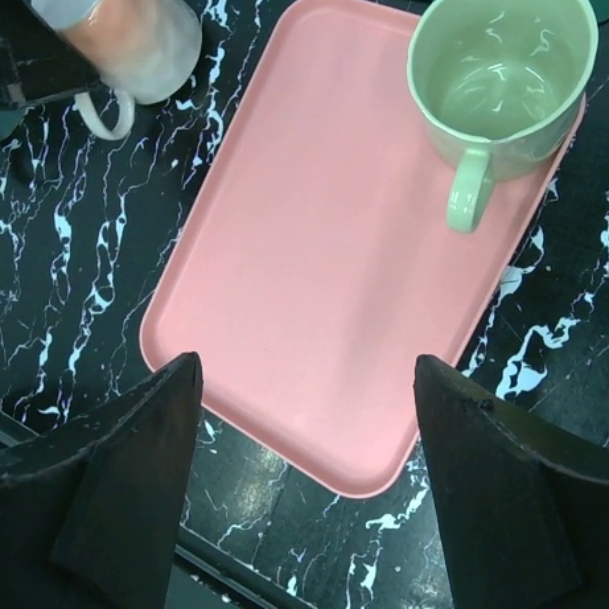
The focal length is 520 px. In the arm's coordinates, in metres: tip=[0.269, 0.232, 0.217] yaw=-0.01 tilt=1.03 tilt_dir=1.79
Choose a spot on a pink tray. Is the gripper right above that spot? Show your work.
Pink tray: pixel (317, 271)
Going straight down, the gripper lands at: (421, 361)
Offset right in the picture: about -0.070 m
Offset up in the picture: about 0.063 m
Picture right, in the arm's axes = (cos(yaw), sin(yaw)) = (cos(-0.01), sin(-0.01)) = (1.000, -0.010)
Picture up, in the arm's axes = (-sin(yaw), cos(yaw)) = (0.010, 1.000)
Move = offset right * picture right + offset up * picture up = -0.070 * (1.000, -0.010) + 0.063 * (0.010, 1.000) = (-0.069, 0.064) m
Goal = tip + move = (0.269, 0.232) + (-0.069, 0.064) = (0.200, 0.296) m
Length of the move = sqrt((-0.069)^2 + 0.064^2) = 0.094 m
Lined up (within 0.02 m)? 0.094 >= 0.02, so no
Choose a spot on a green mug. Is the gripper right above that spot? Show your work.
Green mug: pixel (506, 44)
Going straight down, the gripper lands at: (421, 361)
Offset right in the picture: about 0.061 m
Offset up in the picture: about 0.180 m
Picture right, in the arm's axes = (cos(yaw), sin(yaw)) = (cos(-0.01), sin(-0.01)) = (1.000, -0.010)
Picture up, in the arm's axes = (-sin(yaw), cos(yaw)) = (0.010, 1.000)
Move = offset right * picture right + offset up * picture up = 0.061 * (1.000, -0.010) + 0.180 * (0.010, 1.000) = (0.063, 0.179) m
Goal = tip + move = (0.269, 0.232) + (0.063, 0.179) = (0.332, 0.411) m
Length of the move = sqrt(0.063^2 + 0.179^2) = 0.190 m
Lined up (within 0.02 m)? 0.190 >= 0.02, so no
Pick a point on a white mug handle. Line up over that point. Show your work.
White mug handle: pixel (89, 114)
Going straight down, the gripper lands at: (421, 361)
Offset right in the picture: about -0.222 m
Offset up in the picture: about 0.179 m
Picture right, in the arm's axes = (cos(yaw), sin(yaw)) = (cos(-0.01), sin(-0.01)) = (1.000, -0.010)
Picture up, in the arm's axes = (-sin(yaw), cos(yaw)) = (0.010, 1.000)
Move = offset right * picture right + offset up * picture up = -0.222 * (1.000, -0.010) + 0.179 * (0.010, 1.000) = (-0.220, 0.181) m
Goal = tip + move = (0.269, 0.232) + (-0.220, 0.181) = (0.049, 0.413) m
Length of the move = sqrt((-0.220)^2 + 0.181^2) = 0.285 m
Lined up already (within 0.02 m)? 0.285 >= 0.02, so no
